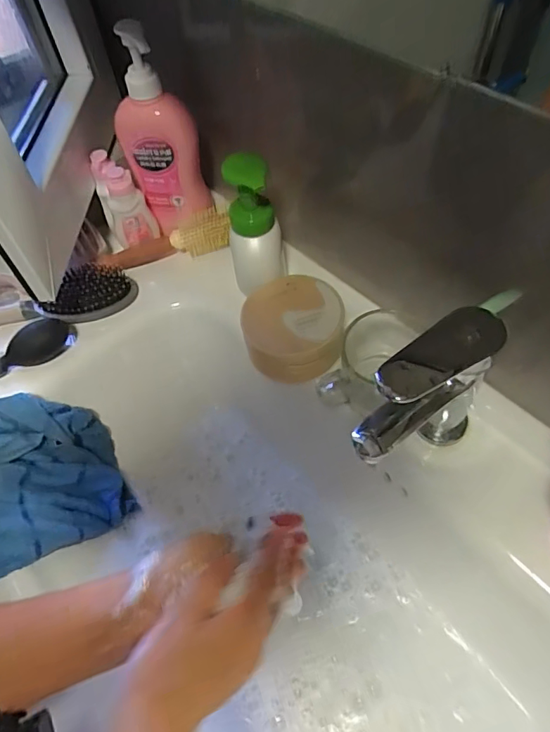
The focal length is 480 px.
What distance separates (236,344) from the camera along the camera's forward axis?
59.6cm

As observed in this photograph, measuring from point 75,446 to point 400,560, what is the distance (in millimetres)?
369

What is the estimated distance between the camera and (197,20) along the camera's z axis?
25.21 inches

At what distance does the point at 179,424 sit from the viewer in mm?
590

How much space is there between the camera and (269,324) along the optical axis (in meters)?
0.491

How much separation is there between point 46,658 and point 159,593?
0.234 feet

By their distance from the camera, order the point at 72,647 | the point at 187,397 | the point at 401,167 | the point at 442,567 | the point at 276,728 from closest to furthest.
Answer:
the point at 72,647, the point at 276,728, the point at 442,567, the point at 187,397, the point at 401,167

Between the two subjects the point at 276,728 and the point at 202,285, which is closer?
the point at 276,728

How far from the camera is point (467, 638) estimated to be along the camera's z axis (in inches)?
17.92

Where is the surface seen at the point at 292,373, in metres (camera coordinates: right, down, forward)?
(0.018, 0.007, 0.488)

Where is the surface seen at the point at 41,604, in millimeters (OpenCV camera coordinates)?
(-147, 150, 304)

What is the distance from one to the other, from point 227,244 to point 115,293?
0.150 meters

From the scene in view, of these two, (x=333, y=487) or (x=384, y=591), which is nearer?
(x=384, y=591)

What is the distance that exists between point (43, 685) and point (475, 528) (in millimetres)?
361

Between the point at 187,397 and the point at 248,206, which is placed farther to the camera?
the point at 187,397

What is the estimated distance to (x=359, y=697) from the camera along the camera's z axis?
0.435 metres

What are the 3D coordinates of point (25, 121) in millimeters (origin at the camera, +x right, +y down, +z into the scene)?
(-271, -266, 527)

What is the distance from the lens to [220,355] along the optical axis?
59.6 cm

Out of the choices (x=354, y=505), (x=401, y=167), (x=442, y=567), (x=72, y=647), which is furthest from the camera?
(x=401, y=167)

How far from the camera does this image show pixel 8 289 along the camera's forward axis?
581 mm

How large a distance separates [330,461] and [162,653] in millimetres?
307

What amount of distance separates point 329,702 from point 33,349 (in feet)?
1.511

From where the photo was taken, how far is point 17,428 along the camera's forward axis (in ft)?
1.647
